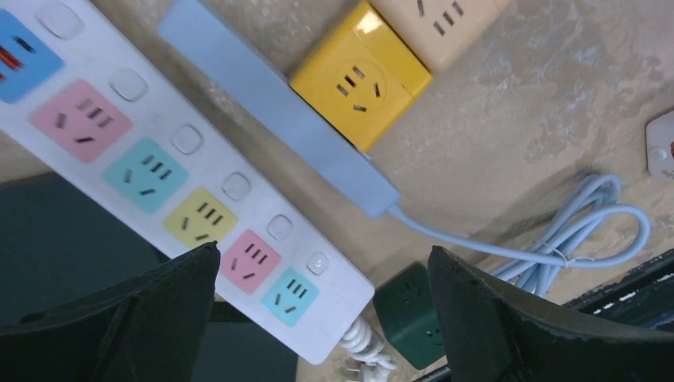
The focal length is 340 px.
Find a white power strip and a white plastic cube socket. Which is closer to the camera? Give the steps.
White power strip: at (94, 111), depth ≈ 18.7 cm
White plastic cube socket: at (656, 169), depth ≈ 29.6 cm
Comparison: 18.7 < 29.6
Closer: white power strip
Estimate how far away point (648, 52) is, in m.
0.268
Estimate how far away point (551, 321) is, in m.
0.071
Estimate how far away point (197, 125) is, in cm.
21.1
